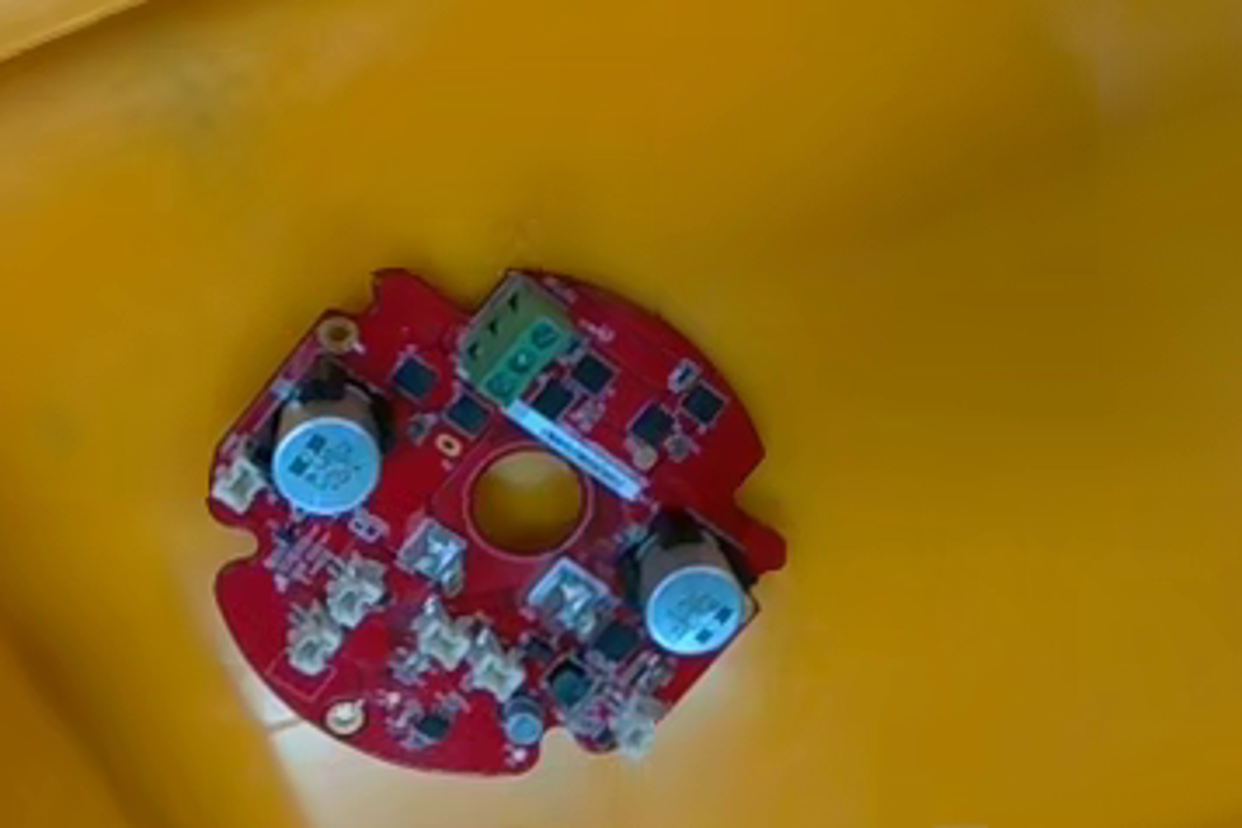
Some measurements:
Q: Is the claim 'the silver-topped capacitor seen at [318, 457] is not on the right side of the photo' correct?
A: Yes.
Q: To get the silver-topped capacitor out of the picture by the shortest sideways route, do I slide it left or right?
A: Left.
